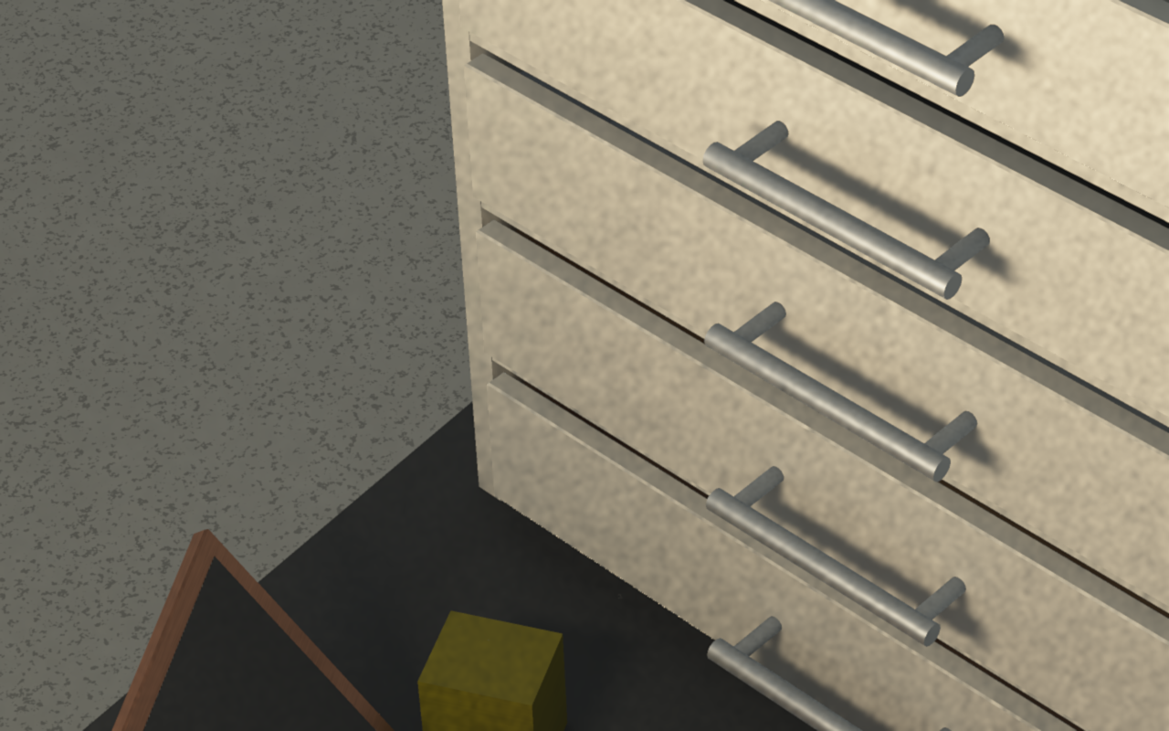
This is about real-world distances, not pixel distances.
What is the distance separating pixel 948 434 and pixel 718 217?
14.0cm

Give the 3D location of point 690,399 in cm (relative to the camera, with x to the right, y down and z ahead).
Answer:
(4.7, 1.5, 140.6)

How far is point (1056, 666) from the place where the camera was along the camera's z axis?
51.81 inches

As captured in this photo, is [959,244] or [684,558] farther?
[684,558]

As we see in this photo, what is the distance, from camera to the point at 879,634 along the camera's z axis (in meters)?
1.40

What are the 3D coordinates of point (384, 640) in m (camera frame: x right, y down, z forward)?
(-0.096, 0.132, 1.527)

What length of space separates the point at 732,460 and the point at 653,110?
0.18 meters

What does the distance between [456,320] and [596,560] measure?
1.51m

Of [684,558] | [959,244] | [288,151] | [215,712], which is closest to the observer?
[959,244]

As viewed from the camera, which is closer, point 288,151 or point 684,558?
point 684,558

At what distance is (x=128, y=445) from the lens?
2.92 meters

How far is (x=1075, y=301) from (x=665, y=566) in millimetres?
358

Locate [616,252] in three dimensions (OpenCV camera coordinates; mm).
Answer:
(14, -49, 1388)

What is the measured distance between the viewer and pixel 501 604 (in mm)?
1542

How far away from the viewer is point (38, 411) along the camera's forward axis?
9.687 feet

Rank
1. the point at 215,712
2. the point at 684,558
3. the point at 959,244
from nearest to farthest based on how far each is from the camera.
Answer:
the point at 959,244 < the point at 215,712 < the point at 684,558

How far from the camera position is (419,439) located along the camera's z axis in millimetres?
2907

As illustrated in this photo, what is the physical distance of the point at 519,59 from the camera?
54.58 inches

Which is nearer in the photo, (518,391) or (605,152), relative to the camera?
(605,152)

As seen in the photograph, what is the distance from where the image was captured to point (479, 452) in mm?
1586

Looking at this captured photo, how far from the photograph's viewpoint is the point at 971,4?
1146 millimetres

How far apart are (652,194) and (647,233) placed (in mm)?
24

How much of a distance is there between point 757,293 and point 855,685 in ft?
0.68
